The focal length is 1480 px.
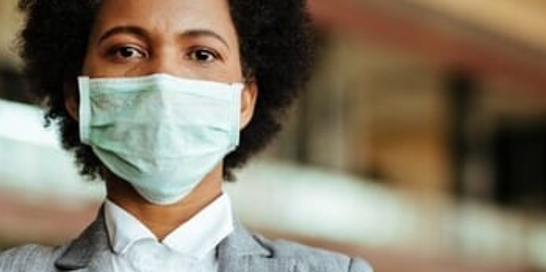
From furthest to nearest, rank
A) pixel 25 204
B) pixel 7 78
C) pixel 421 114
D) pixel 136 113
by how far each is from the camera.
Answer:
1. pixel 421 114
2. pixel 7 78
3. pixel 25 204
4. pixel 136 113

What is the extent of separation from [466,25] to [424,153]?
8.41 m

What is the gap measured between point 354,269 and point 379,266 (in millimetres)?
20107

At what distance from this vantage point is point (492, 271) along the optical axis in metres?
25.3

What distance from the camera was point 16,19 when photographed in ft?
9.71

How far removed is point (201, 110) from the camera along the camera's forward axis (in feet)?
7.32

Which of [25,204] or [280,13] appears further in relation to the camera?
[25,204]

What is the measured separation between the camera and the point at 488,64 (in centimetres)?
2545

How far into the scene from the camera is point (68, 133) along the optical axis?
251 centimetres

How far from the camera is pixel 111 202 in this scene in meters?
2.29

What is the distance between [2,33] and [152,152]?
21.2 m

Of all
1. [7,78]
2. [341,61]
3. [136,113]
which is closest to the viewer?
[136,113]

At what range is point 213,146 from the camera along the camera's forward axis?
2.28m

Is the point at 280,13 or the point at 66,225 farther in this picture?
the point at 66,225

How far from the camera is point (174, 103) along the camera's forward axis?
2.20 m

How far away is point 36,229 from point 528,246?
12057mm

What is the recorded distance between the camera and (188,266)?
2233mm

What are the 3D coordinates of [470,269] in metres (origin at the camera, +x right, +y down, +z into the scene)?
(3.30, 2.24, 24.68)

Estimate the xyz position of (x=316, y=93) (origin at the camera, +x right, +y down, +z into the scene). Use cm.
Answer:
(77, -75, 2598)

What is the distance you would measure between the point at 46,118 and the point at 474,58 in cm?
2288

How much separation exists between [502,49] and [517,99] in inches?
131

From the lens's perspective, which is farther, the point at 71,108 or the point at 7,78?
the point at 7,78

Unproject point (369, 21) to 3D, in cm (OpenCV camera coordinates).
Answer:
(147, -174, 2243)
